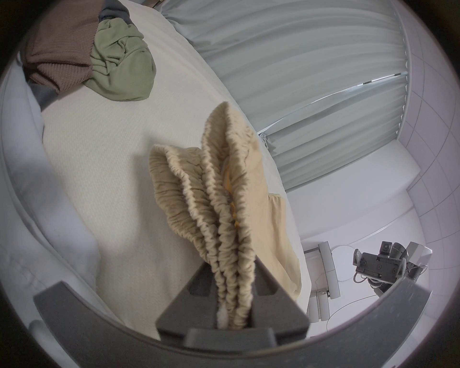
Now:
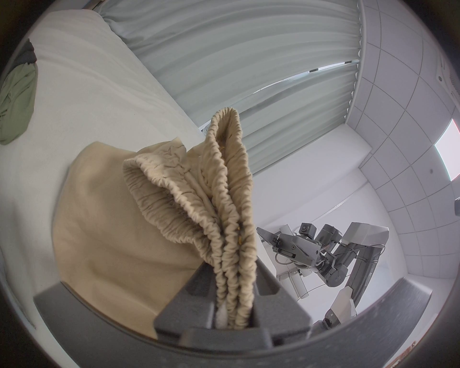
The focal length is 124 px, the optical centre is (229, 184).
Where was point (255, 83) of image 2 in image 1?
[314, 93]
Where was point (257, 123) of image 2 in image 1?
[313, 133]
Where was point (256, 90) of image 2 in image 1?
[314, 100]
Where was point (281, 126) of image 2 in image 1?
[336, 137]
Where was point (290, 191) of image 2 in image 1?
[337, 206]
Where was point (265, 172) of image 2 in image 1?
[313, 183]
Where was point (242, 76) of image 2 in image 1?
[302, 86]
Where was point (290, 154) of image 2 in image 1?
[340, 167]
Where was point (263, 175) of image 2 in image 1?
[311, 187]
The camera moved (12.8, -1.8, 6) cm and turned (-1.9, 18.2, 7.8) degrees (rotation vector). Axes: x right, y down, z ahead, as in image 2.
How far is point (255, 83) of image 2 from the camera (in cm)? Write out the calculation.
Same point in image 1: (314, 93)
Lens distortion: too large to triangulate
Depth ≈ 95.4 cm
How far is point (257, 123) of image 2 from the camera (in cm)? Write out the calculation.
Same point in image 1: (313, 133)
Lens distortion: too large to triangulate
Depth ≈ 135.5 cm
